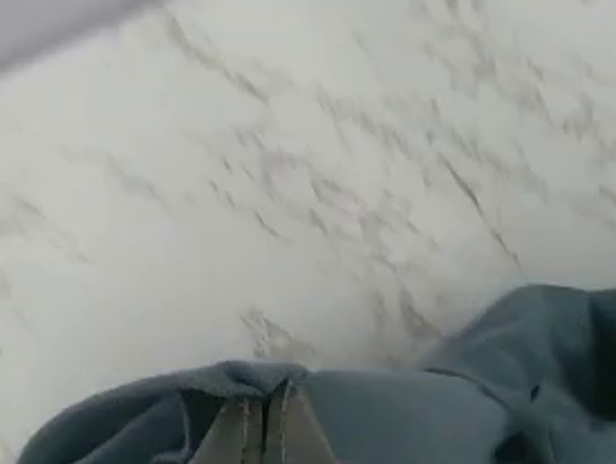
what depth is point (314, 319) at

about 509 millimetres

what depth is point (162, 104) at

about 563 millimetres

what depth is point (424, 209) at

about 538 millimetres

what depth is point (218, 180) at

about 543 millimetres

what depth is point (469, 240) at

about 531 millimetres

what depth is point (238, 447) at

about 111 millimetres

